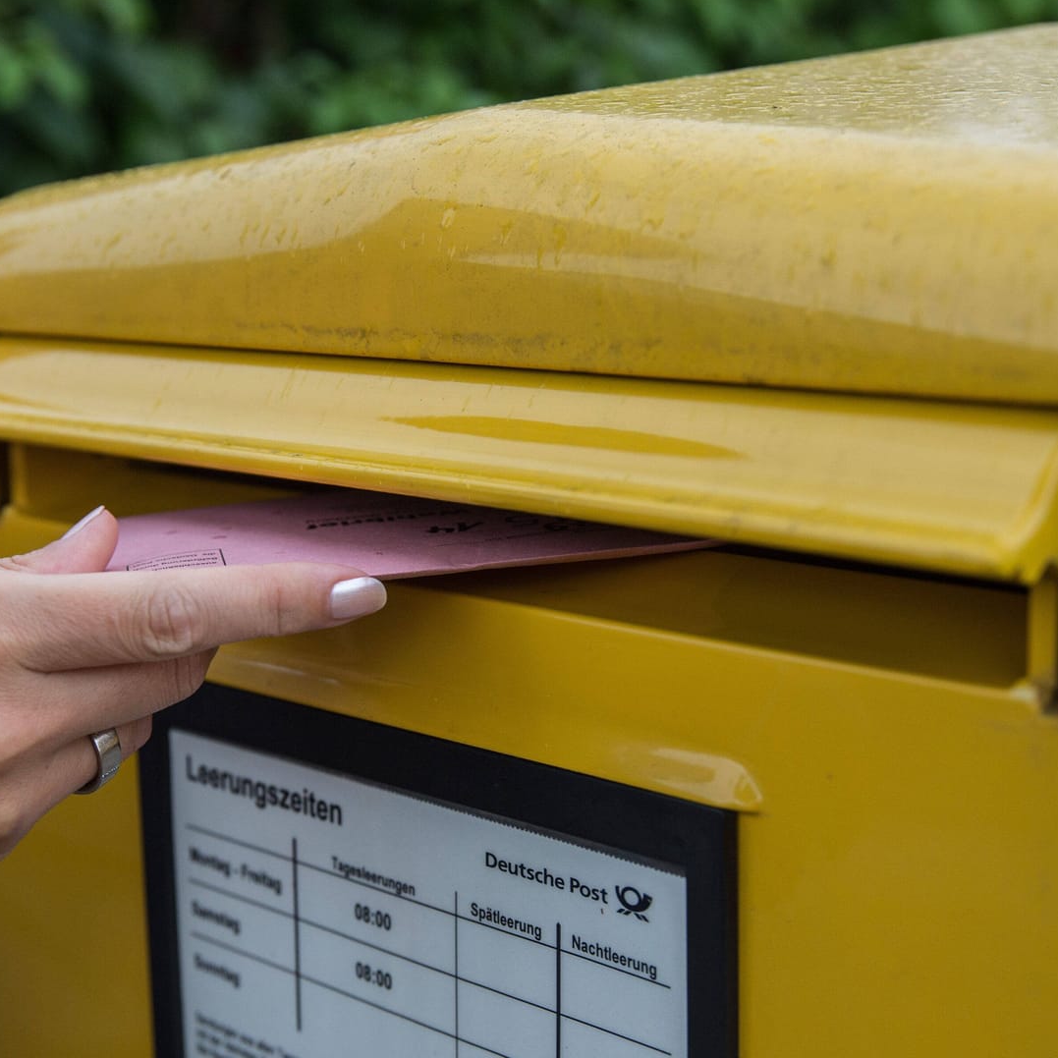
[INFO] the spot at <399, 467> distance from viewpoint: 18 inches
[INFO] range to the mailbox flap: 17 inches
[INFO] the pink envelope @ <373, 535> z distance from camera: 19 inches
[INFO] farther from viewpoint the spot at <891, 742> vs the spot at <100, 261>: The spot at <100, 261>
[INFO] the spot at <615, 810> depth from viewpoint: 17 inches
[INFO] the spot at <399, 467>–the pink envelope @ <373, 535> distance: 1 inch
